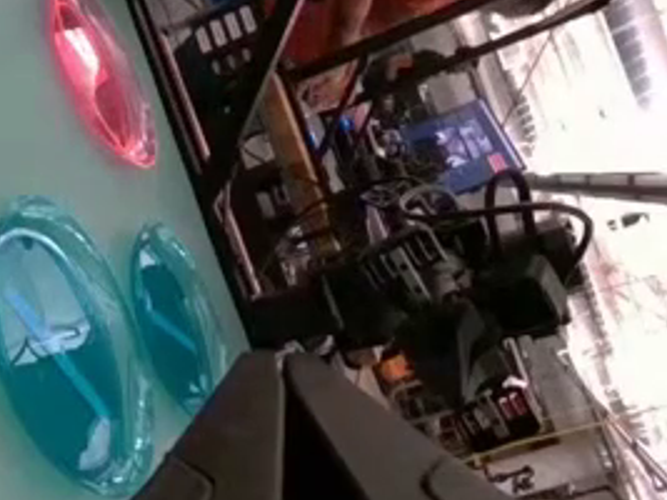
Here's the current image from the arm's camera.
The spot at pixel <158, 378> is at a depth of 513 mm.
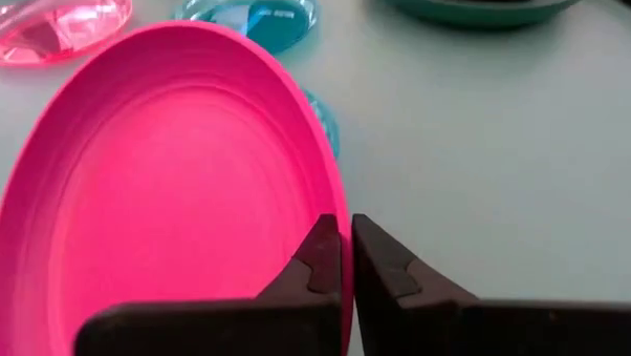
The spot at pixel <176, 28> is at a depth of 147 mm.
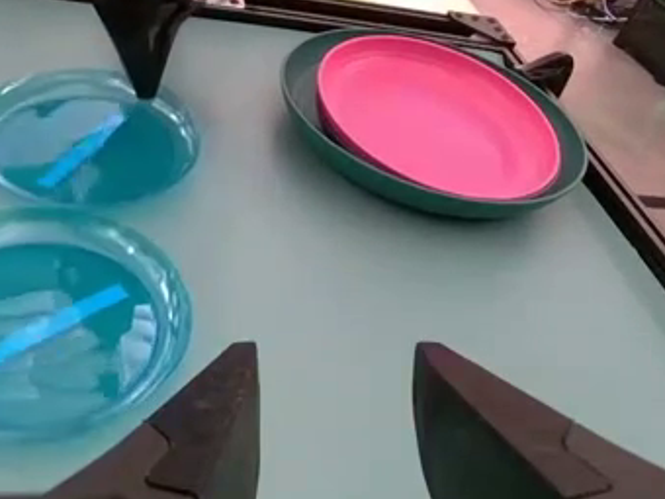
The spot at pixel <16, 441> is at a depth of 268 mm.
